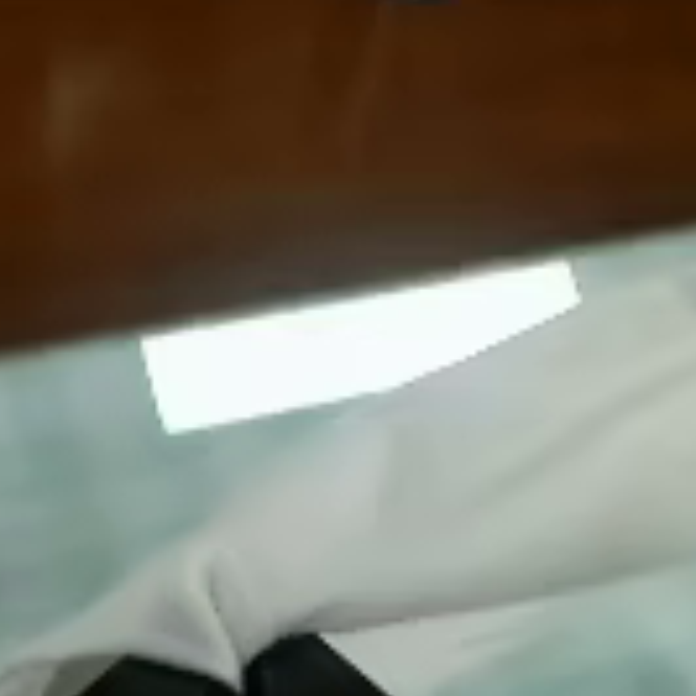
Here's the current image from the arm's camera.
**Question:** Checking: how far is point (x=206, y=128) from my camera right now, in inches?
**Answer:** 30.6

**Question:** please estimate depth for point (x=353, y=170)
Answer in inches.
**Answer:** 31.4

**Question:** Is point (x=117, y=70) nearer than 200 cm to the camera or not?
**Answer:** yes

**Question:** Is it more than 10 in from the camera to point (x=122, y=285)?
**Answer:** yes

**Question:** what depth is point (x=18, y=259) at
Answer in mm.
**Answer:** 701

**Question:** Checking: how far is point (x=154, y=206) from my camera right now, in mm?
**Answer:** 743

